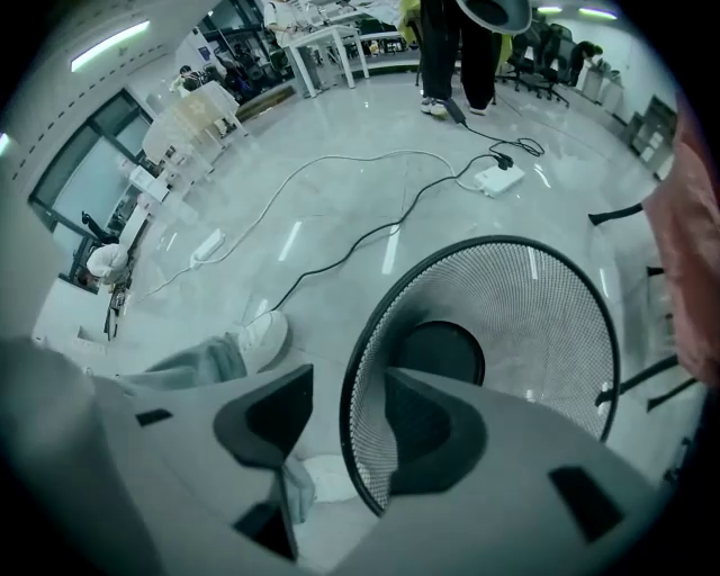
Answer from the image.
Which one's nearer, the point at <423, 250> or the point at <308, 270>?
Answer:
point at <423, 250>
What's nearer the camera in this picture, the point at <273, 240> or the point at <213, 216>?
Answer:
point at <273, 240>
Under 20 cm from the camera, the point at <326, 415>? Reply YES or NO.
Answer:
NO
For the log: distance between the point at <423, 250> and the point at <326, 415> in cm? A rough figure will do.
Answer:
45
